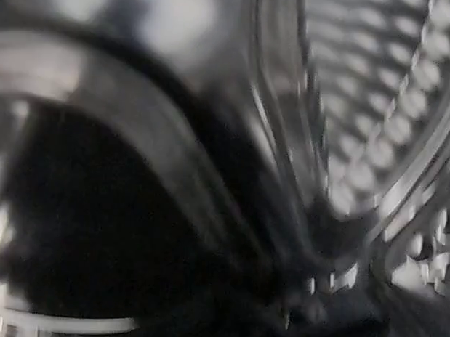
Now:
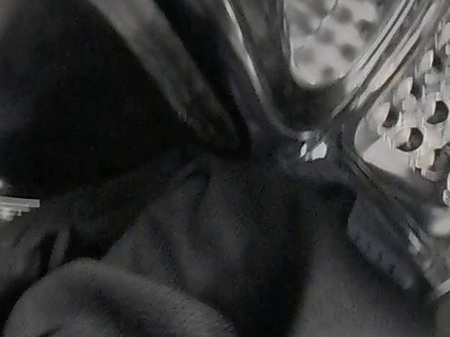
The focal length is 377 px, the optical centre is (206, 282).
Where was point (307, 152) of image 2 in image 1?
[338, 281]
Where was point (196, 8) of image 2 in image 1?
[236, 138]
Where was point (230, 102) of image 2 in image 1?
[262, 232]
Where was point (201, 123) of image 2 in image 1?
[231, 253]
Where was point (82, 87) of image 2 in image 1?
[111, 215]
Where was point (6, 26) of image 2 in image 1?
[35, 140]
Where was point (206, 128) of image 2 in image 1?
[236, 257]
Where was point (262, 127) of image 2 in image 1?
[293, 256]
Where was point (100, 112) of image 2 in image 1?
[128, 240]
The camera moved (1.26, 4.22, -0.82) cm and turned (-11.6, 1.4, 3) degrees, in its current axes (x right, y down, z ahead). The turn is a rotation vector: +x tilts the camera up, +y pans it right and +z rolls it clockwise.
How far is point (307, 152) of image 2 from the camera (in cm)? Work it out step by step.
Match in image 1: (338, 281)
Lens distortion: too large to triangulate
Depth by eye: about 30.5 cm
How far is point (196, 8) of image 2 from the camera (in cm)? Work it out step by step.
Match in image 1: (236, 138)
Lens distortion: too large to triangulate
Depth by eye: about 18.7 cm
